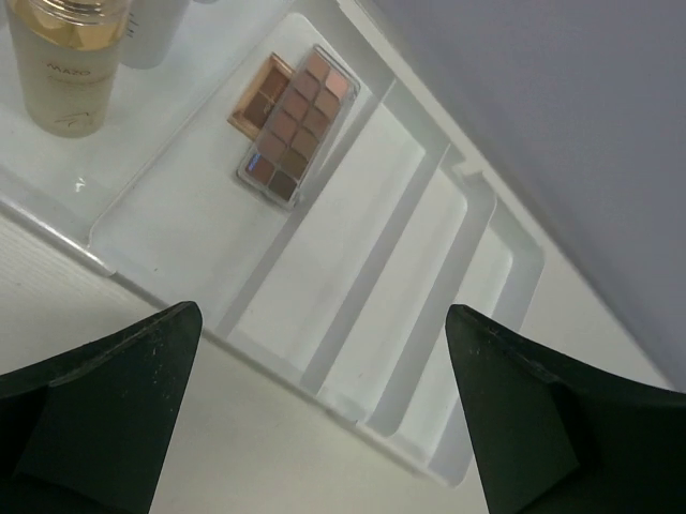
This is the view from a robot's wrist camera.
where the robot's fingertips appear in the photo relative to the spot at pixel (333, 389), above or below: above
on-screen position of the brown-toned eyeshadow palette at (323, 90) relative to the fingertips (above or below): above
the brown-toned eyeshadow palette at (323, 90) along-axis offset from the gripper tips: 10 in
